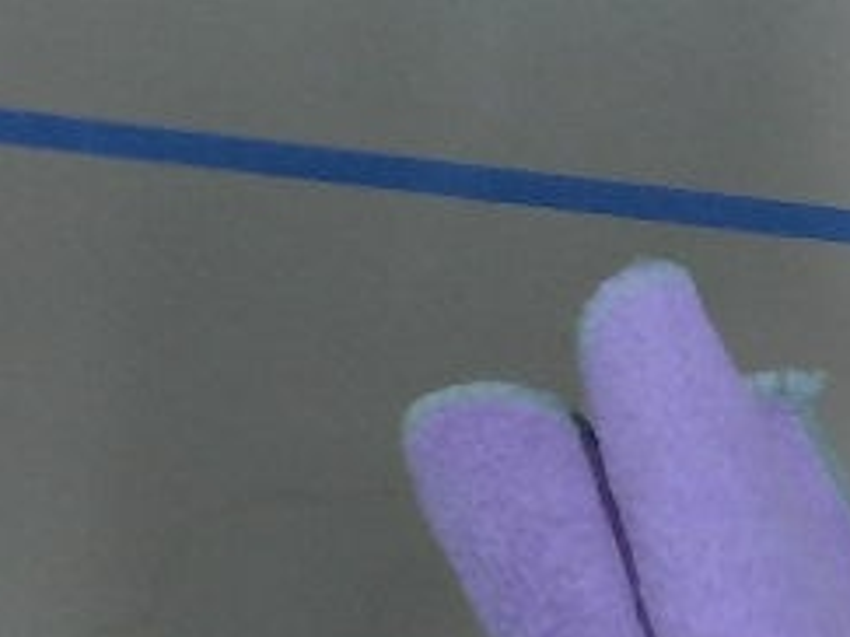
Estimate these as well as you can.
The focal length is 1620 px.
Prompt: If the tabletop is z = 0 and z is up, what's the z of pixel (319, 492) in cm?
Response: 0.0

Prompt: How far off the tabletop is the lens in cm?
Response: 45.8

